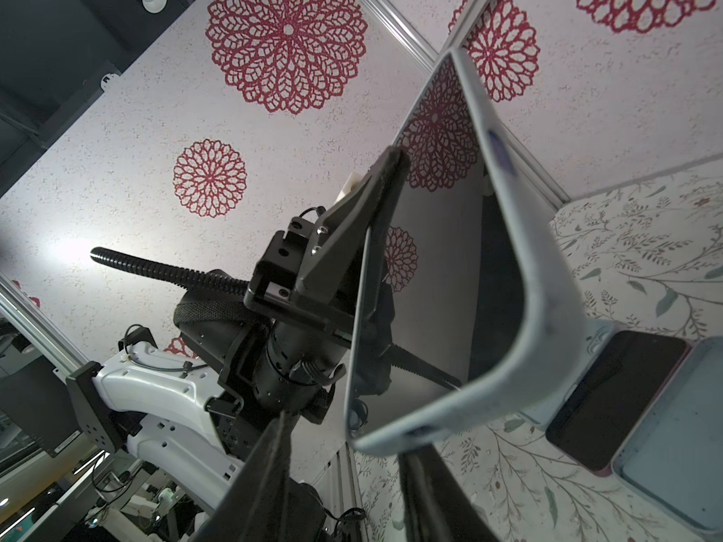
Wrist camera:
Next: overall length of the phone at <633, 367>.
14.7 centimeters

